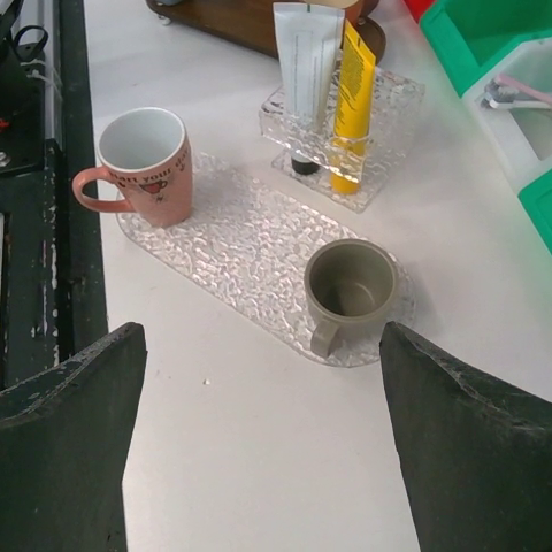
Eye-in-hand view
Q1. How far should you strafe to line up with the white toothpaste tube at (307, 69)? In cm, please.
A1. About 3.2 cm to the right.

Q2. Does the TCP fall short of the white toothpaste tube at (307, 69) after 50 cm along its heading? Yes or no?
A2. no

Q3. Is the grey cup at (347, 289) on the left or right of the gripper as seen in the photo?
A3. Right, I think.

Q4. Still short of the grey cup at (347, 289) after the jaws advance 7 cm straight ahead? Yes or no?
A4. yes

